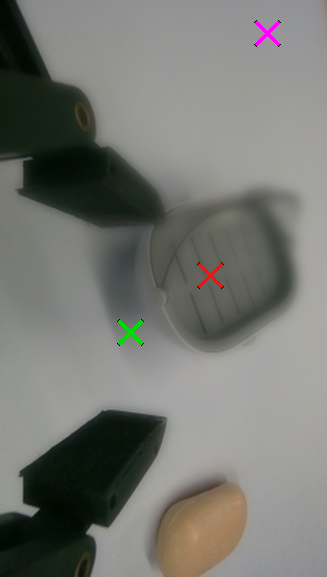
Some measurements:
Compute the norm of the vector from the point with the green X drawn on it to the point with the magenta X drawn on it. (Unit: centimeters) 28.8
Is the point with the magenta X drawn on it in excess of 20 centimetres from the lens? Yep
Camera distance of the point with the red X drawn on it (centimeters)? 18.6
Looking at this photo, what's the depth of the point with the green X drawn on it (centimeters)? 19.3
